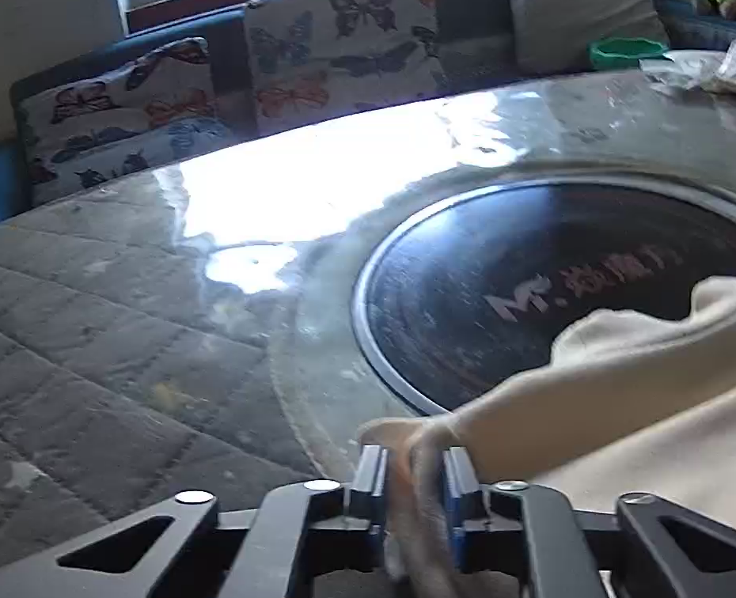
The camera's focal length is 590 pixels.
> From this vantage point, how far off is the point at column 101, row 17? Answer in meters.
Around 1.64 m.
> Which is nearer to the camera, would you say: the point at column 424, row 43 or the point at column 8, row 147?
The point at column 8, row 147.
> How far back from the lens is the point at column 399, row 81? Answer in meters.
Around 1.74 m.
